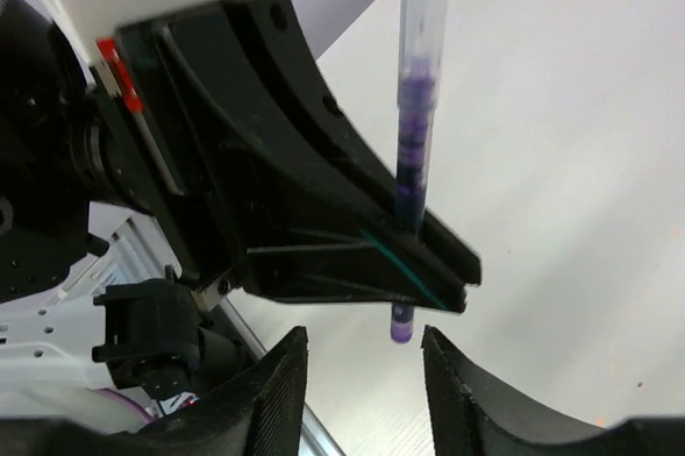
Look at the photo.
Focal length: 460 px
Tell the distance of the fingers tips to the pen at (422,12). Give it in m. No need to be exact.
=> 0.09 m.
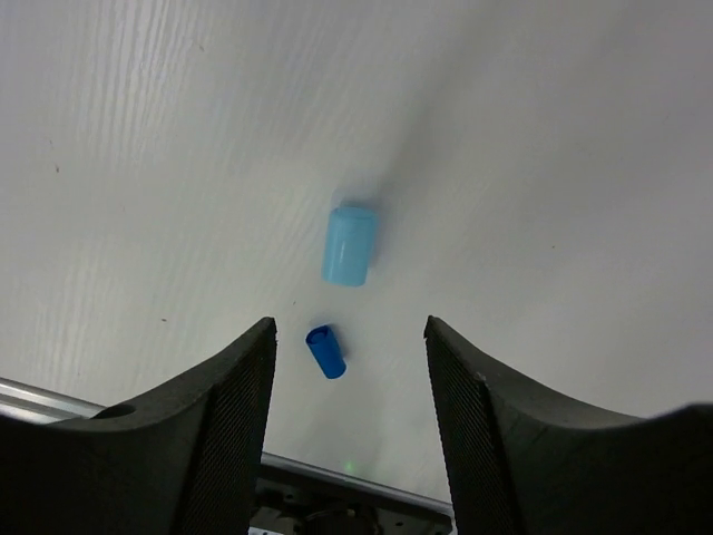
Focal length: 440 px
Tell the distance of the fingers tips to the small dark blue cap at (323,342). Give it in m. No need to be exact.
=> 0.11 m.
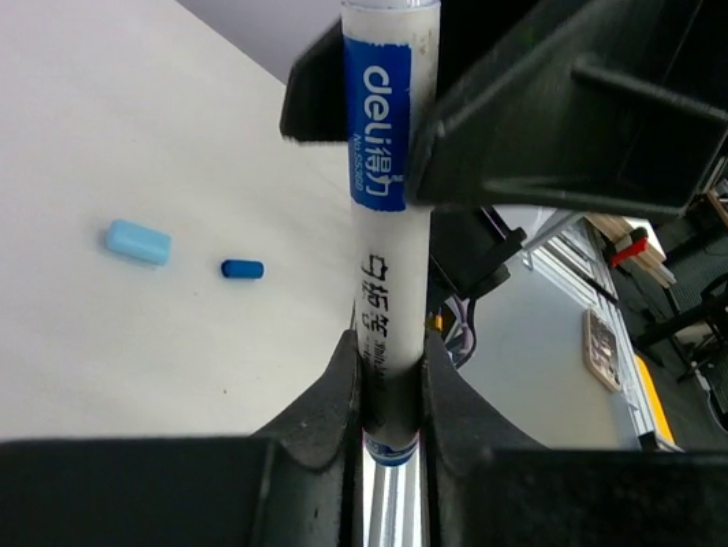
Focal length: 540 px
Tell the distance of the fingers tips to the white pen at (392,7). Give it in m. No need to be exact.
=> 0.09 m.
